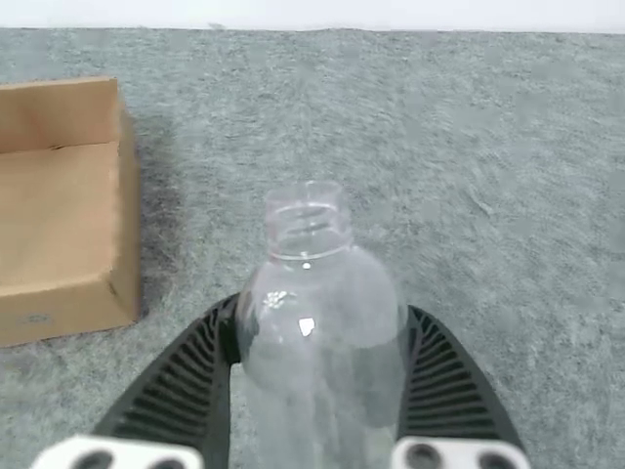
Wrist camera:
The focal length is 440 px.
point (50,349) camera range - 23.7 centimetres
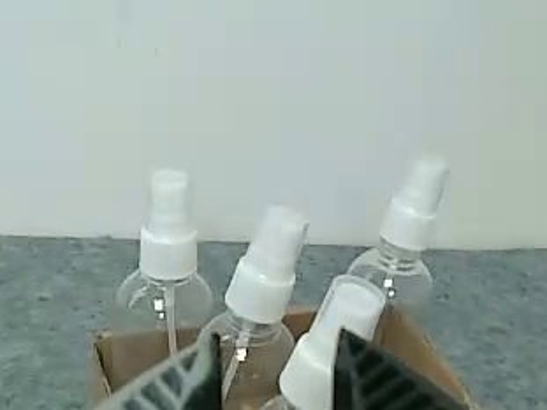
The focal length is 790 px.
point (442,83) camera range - 47.8 centimetres
